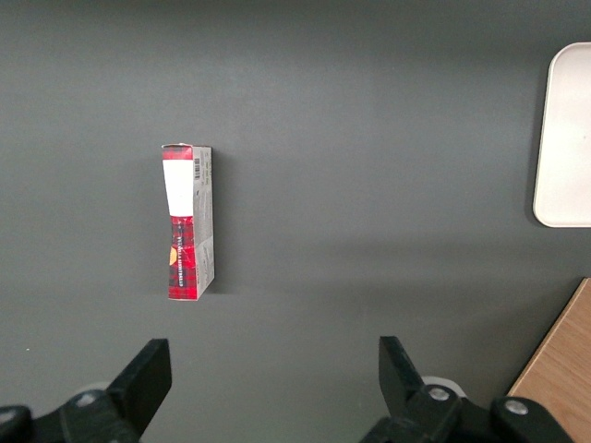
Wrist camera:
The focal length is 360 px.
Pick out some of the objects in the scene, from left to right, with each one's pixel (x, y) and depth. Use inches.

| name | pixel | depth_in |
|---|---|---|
| red white box | [187, 168] | 17.3 |
| brown wooden board | [558, 376] | 21.0 |
| white plastic tray | [562, 197] | 21.5 |

